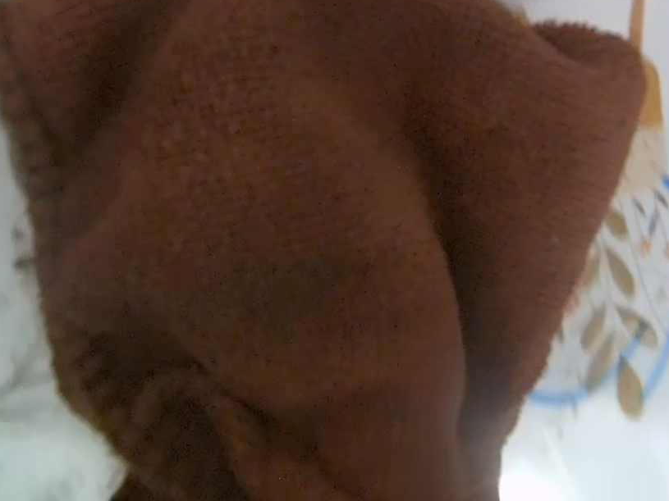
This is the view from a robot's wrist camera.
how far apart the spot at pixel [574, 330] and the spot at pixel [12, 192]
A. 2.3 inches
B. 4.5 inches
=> B
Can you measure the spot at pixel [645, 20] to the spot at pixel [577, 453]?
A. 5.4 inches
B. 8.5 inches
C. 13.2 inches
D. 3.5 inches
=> D
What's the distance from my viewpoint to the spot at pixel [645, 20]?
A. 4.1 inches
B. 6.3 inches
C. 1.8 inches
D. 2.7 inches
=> A
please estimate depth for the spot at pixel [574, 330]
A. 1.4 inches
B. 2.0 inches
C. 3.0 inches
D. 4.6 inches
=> D
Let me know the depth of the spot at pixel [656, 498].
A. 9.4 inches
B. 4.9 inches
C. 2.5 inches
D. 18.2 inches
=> B
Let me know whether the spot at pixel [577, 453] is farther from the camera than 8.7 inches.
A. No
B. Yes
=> A
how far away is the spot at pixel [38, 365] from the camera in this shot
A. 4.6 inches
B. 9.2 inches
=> A
